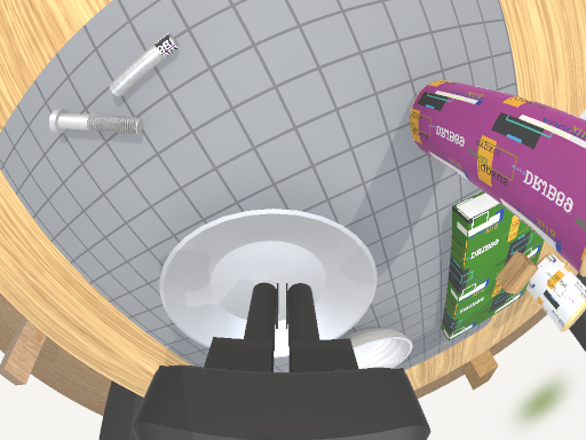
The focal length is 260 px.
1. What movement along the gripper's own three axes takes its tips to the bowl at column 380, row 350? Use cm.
11.6 centimetres to the right / 15.9 centimetres down / 9.5 centimetres forward
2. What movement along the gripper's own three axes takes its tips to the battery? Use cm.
7.1 centimetres to the left / 12.5 centimetres up / 0.4 centimetres forward
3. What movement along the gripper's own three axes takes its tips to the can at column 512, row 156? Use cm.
8.8 centimetres to the right / 8.2 centimetres up / 4.6 centimetres back
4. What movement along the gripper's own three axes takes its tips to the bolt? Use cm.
10.6 centimetres to the left / 9.9 centimetres up / 0.5 centimetres forward
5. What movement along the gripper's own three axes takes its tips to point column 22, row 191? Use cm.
21.2 centimetres to the left / 6.3 centimetres up / 1.5 centimetres forward
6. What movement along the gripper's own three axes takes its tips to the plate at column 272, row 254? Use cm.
0.7 centimetres to the left / 0.0 centimetres up / 4.8 centimetres forward
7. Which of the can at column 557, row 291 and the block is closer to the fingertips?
the block
